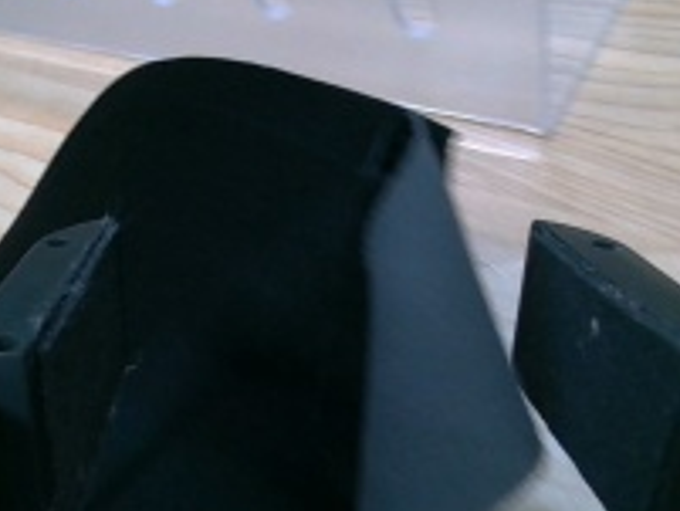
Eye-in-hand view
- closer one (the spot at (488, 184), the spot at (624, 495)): spot at (624, 495)
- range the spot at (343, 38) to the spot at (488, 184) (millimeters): 49
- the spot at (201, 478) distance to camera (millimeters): 132
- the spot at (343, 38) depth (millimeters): 178
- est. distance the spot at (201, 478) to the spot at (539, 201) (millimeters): 93
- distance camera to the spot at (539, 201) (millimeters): 165
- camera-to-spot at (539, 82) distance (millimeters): 162
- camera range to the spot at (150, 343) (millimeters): 161
